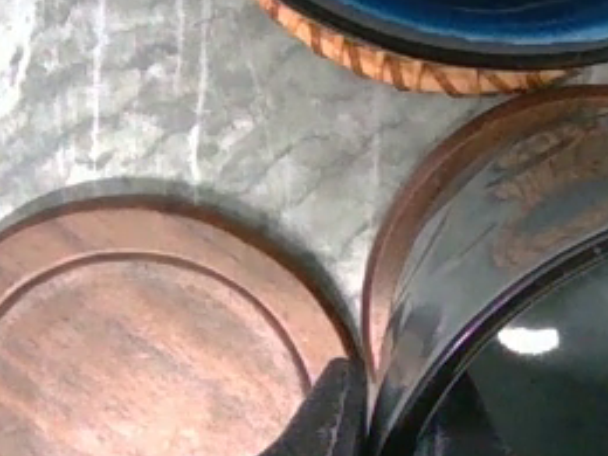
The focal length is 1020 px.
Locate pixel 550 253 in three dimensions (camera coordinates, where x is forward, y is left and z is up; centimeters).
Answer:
(10.3, -2.6, -0.3)

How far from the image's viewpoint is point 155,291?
0.662ft

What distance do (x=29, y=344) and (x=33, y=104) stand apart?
0.153 ft

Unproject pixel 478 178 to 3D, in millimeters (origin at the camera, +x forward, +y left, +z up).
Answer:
(173, -30, 8)

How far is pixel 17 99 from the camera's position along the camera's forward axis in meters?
0.20

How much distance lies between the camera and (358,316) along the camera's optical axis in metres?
0.20

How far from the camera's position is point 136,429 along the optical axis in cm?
20.9

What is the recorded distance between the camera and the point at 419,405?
0.341 feet

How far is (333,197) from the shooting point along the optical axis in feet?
0.66

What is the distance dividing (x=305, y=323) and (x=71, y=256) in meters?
0.05

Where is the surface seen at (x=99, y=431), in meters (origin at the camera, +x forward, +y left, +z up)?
(0.210, 0.040, -0.041)

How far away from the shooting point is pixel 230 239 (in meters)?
0.20

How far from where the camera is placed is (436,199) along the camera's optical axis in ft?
0.61

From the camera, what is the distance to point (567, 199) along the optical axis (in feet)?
0.40
